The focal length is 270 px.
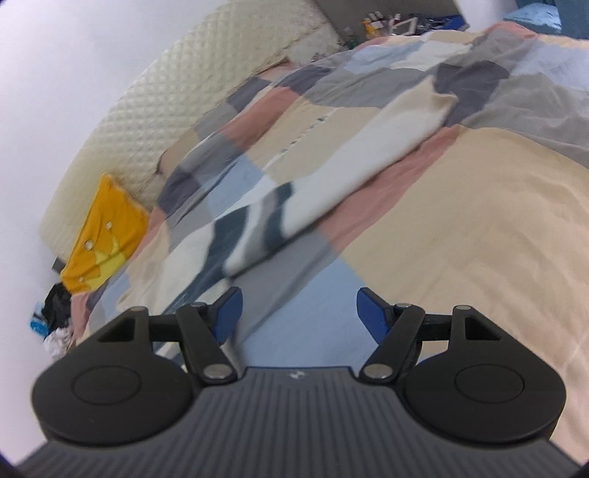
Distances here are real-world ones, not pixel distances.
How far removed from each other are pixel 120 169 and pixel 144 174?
0.393 feet

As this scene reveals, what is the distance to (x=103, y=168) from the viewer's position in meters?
0.95

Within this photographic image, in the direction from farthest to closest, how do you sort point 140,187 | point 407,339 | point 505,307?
point 140,187 → point 505,307 → point 407,339

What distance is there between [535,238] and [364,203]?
212 millimetres

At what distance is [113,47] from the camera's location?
0.80m

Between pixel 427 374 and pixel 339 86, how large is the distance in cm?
73.0

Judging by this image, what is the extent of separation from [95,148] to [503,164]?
132.6 cm

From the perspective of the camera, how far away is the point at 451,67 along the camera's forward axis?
36.6cm

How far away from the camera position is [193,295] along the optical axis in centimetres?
40.1

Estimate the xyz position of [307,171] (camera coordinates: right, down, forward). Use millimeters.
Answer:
(12, -100, 489)

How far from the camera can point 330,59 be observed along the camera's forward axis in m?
0.80

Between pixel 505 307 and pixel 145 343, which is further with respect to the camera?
pixel 505 307

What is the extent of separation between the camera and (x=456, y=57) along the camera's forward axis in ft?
1.20

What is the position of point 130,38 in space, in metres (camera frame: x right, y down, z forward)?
(-0.759, -0.840, 0.817)

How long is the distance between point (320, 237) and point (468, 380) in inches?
11.79

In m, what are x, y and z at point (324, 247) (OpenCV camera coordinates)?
(0.028, 0.026, 0.327)

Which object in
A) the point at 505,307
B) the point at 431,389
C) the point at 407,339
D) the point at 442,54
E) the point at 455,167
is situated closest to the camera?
the point at 431,389

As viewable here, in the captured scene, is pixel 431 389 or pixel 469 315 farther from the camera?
pixel 469 315

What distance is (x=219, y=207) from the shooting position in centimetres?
62.8

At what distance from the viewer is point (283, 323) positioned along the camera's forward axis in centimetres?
28.3

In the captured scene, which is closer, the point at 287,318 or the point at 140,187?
the point at 287,318

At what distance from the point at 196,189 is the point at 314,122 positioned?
0.41 meters

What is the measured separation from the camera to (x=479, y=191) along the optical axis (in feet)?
0.73
